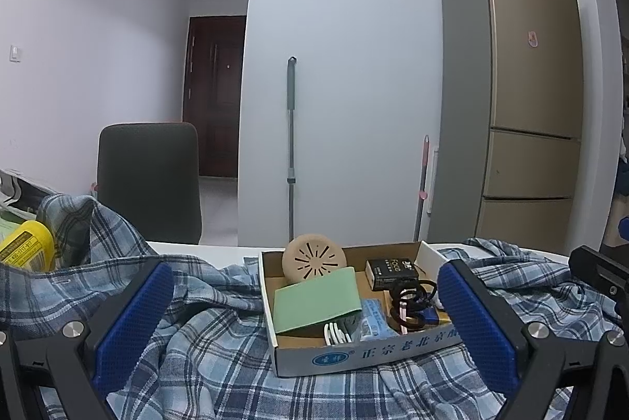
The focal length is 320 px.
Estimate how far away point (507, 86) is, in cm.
94.1
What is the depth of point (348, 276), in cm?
33.3
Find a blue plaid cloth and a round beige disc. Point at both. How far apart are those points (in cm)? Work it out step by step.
Blue plaid cloth: at (203, 405), depth: about 17.4 cm
Round beige disc: at (310, 255), depth: about 39.3 cm
Gap in the image plane: about 10.0 cm
Depth gap = 39.3 - 17.4 = 21.9 cm
Total distance = sqrt(gap in the image plane^2 + depth gap^2) = sqrt(10.0^2 + 21.9^2) = 24.1 cm
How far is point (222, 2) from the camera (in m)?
3.75
